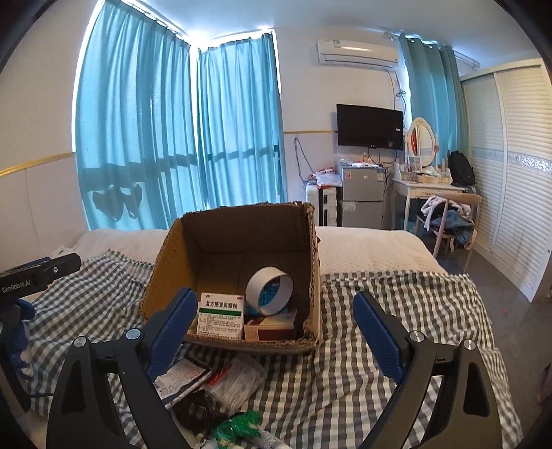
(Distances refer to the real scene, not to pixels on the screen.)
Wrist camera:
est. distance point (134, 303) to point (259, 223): 1.2 ft
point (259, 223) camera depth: 1.3 ft
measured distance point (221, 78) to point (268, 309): 8.1 ft
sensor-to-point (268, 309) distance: 1.1 ft
